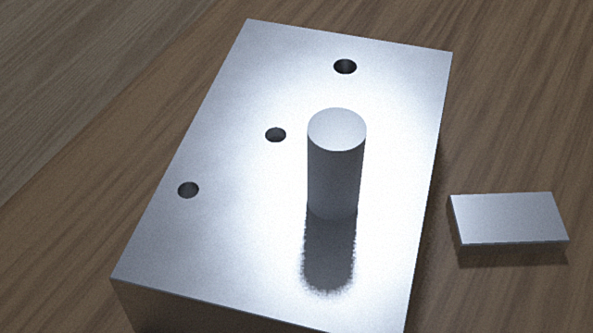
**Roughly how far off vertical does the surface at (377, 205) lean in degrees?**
90

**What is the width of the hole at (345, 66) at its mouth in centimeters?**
1.2

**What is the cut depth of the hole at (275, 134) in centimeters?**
0.7

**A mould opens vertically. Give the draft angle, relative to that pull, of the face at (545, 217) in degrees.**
90

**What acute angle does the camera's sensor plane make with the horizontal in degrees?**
40

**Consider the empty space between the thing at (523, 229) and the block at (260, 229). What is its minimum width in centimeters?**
1.2

